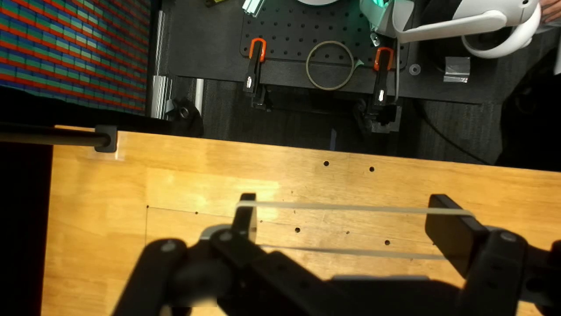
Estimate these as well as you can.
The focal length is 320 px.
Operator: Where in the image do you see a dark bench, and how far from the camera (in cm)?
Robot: (210, 48), 63.3 cm
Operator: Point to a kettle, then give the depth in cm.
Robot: not found
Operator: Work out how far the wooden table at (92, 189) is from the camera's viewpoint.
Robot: 65.3 cm
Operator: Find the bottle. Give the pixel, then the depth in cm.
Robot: not in this picture
